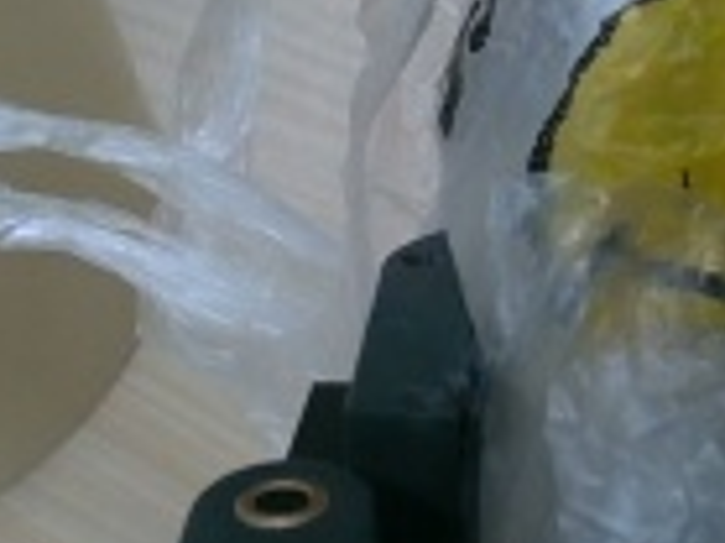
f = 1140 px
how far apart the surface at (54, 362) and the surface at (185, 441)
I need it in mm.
31
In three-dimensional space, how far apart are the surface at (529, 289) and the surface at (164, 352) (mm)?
167
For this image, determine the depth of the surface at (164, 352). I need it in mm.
244
